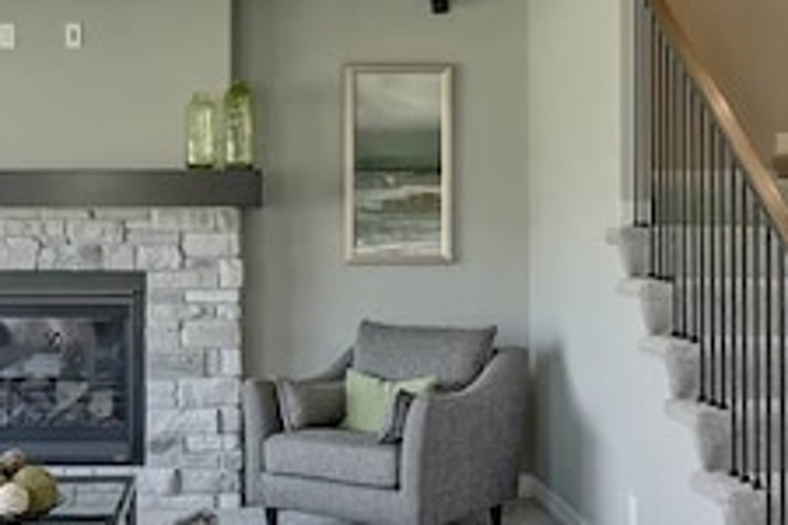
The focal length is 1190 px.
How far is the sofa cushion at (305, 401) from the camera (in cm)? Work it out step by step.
Edges: (277, 401), (344, 401)
Physical size ≈ 30.1 cm
Size in pixels = 344 − 277 = 67 px
Depth = focal length × physical size / size in pixels = 1190 × 30.1 / 67 = 534.6 cm
